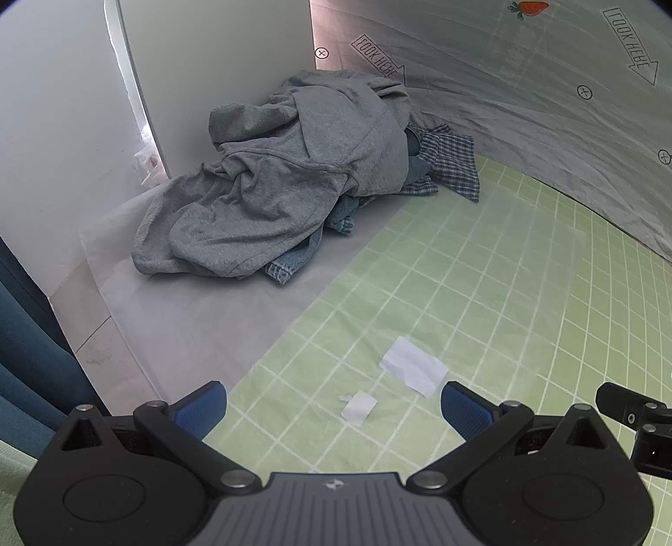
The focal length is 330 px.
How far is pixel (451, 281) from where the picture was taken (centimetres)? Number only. 35.2
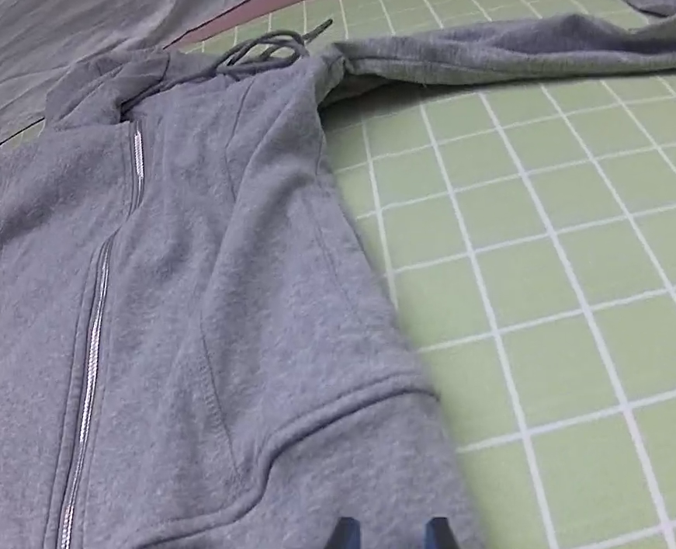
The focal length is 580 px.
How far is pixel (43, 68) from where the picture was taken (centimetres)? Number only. 63.2
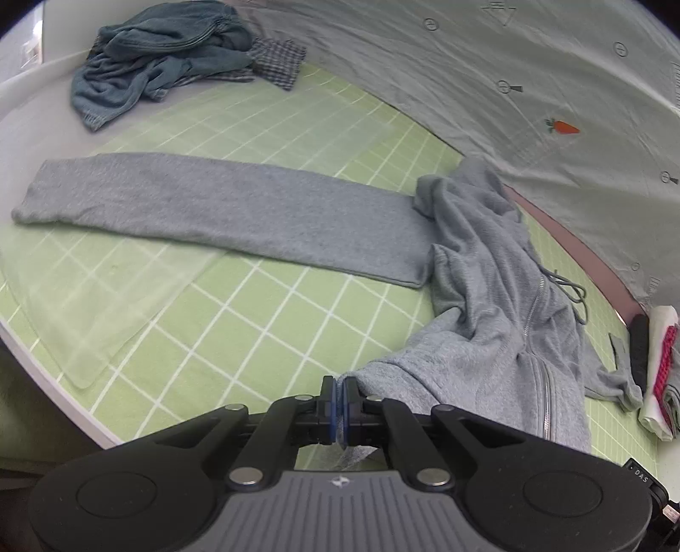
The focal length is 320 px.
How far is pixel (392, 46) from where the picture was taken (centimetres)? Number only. 46.9
